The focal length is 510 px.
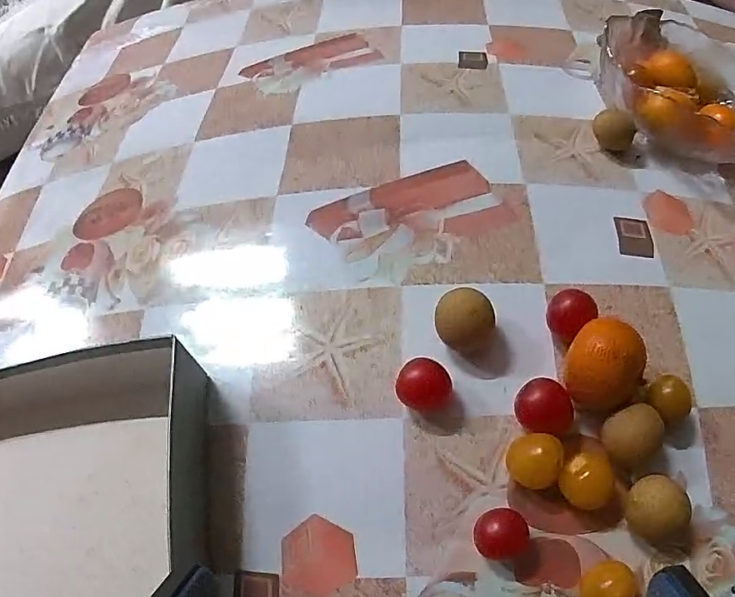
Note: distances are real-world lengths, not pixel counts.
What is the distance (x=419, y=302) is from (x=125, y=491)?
158mm

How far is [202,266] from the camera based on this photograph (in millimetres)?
261

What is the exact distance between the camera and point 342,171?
0.283m

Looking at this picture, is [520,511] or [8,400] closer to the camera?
[520,511]

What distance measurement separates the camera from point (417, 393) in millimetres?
194

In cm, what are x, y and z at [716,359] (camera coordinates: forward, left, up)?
(20.1, -16.3, -2.1)

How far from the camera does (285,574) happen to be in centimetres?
17.7

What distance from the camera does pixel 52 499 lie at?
201 millimetres

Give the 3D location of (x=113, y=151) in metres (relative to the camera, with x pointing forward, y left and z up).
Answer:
(0.334, 0.184, 0.115)

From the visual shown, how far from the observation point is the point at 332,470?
0.647 feet

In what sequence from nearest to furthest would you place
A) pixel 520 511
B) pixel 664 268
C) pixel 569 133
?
pixel 520 511
pixel 664 268
pixel 569 133

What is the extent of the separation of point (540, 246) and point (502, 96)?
0.126 metres

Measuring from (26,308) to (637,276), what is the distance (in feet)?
1.132

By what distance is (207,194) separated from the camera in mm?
289

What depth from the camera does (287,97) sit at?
13.02 inches

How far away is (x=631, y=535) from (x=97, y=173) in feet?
1.255

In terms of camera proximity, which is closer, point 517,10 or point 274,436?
point 274,436
